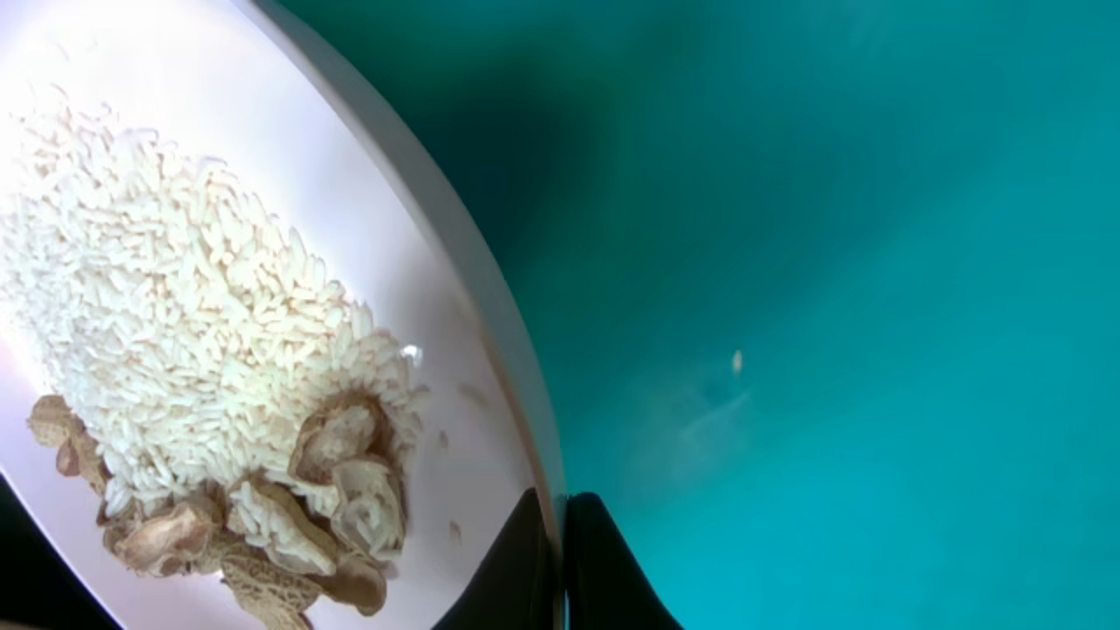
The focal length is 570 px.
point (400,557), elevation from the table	0.091 m.
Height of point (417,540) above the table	0.091 m.
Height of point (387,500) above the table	0.092 m.
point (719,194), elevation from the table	0.000 m.
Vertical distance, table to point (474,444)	0.090 m.
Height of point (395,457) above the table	0.090 m.
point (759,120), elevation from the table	0.000 m.
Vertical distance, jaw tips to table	0.091 m.
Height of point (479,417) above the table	0.090 m.
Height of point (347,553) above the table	0.093 m.
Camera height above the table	0.162 m.
